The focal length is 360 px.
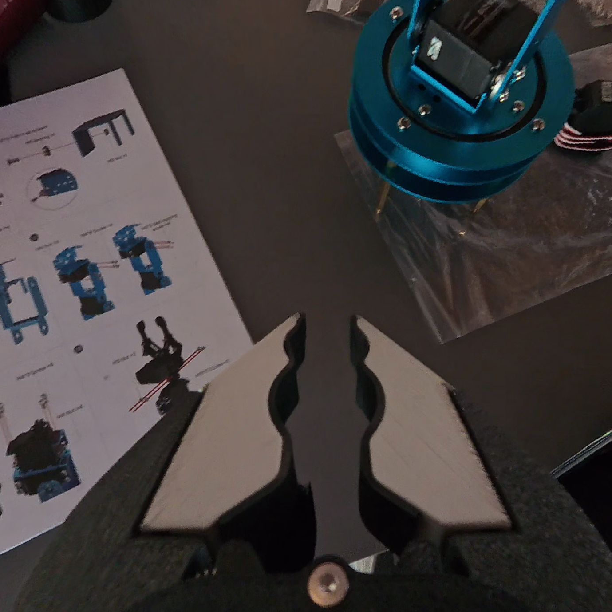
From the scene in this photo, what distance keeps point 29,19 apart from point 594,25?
1.434ft

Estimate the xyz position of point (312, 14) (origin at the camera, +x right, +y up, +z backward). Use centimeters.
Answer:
(0.8, 22.9, -32.3)

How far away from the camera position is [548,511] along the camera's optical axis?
5.7 centimetres

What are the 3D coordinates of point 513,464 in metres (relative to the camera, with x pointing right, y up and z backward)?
(0.043, -0.033, -0.067)

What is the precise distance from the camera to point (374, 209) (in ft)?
0.872

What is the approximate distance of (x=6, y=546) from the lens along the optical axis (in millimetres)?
200

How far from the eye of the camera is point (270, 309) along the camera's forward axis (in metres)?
0.244

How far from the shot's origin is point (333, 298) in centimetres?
24.5

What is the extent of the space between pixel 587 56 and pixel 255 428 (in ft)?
1.310

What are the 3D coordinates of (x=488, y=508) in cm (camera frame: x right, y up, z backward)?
(3.4, -3.8, -5.9)

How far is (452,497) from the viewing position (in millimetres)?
61

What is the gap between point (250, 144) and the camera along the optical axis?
11.24 inches

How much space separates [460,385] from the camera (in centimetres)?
22.2

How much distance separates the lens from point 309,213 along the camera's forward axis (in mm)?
266
